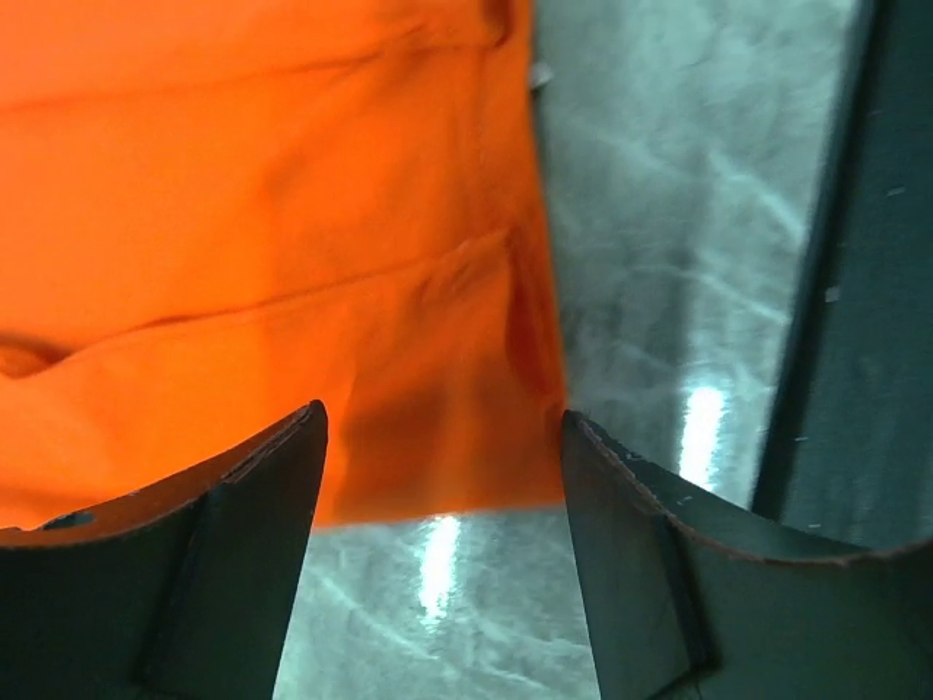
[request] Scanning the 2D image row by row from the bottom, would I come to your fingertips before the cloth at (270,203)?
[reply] yes
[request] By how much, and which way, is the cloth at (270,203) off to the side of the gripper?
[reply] 52 mm to the left
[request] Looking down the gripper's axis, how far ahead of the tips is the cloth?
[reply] approx. 59 mm
